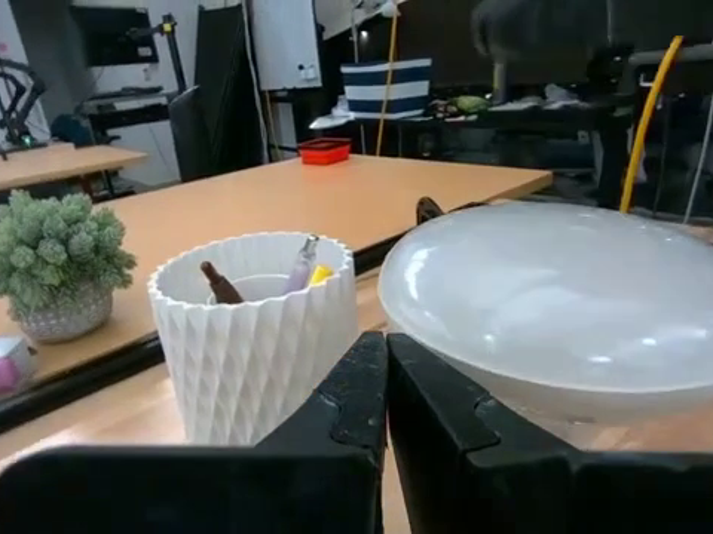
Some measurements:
What is the distance between the camera and the point at (x=46, y=356)? -> It's roughly 45 centimetres from the lens.
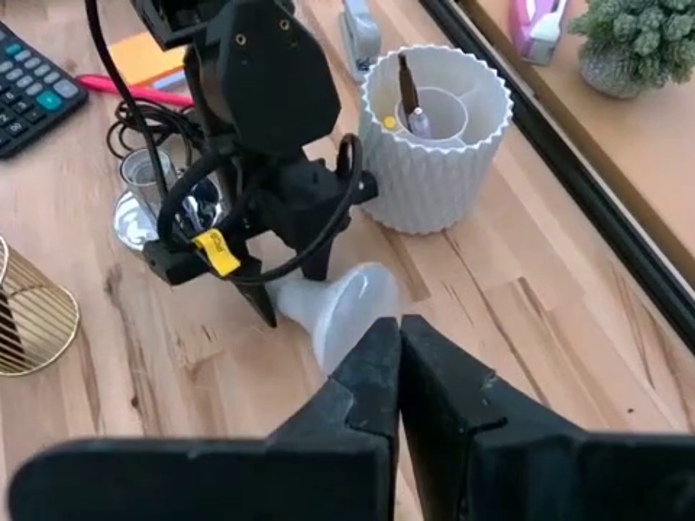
What is the distance between the camera and the point at (x=503, y=323)? -> It's roughly 40 centimetres from the lens.
